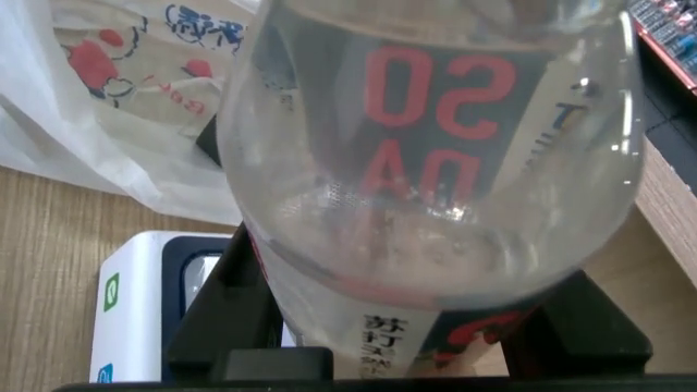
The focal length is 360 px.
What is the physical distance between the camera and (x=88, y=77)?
0.877 feet

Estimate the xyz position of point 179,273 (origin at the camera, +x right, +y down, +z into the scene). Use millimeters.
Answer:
(-87, 41, 182)

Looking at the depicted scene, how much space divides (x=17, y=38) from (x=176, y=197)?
0.113m

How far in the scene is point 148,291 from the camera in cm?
17.1

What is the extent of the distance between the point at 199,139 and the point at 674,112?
2116 millimetres

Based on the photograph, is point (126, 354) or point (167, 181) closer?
point (126, 354)

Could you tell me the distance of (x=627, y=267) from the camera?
0.259 metres

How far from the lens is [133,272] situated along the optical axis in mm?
178

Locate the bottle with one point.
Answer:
(437,163)

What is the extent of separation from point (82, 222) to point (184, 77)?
173 millimetres

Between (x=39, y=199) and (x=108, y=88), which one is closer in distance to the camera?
(x=39, y=199)

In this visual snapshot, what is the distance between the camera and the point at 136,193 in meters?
0.212

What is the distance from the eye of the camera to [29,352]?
17.1 centimetres

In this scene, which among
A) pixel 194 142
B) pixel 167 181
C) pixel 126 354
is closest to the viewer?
pixel 126 354

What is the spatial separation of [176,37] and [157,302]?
0.258m

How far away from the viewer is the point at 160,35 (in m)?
0.317

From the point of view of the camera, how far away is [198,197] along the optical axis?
0.832 ft

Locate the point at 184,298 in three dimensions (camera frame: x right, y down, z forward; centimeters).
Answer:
(-8.1, 5.2, 17.7)
